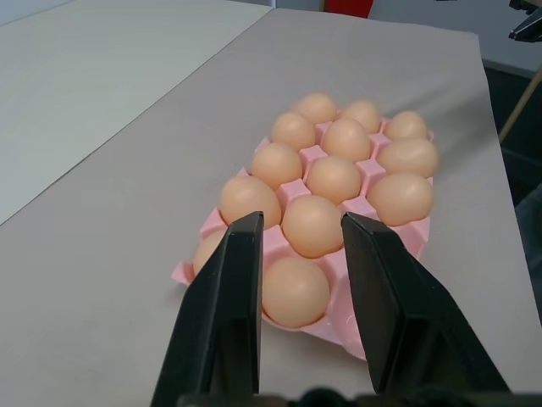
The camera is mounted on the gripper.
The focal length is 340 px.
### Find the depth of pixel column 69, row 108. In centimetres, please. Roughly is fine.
37 cm

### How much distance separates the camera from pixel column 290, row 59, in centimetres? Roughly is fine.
48 cm

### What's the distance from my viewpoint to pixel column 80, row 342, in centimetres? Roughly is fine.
19 cm

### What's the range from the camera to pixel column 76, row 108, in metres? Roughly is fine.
0.36 m

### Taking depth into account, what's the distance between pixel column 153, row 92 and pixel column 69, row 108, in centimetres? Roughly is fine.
9 cm

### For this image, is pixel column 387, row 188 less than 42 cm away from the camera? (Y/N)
Y

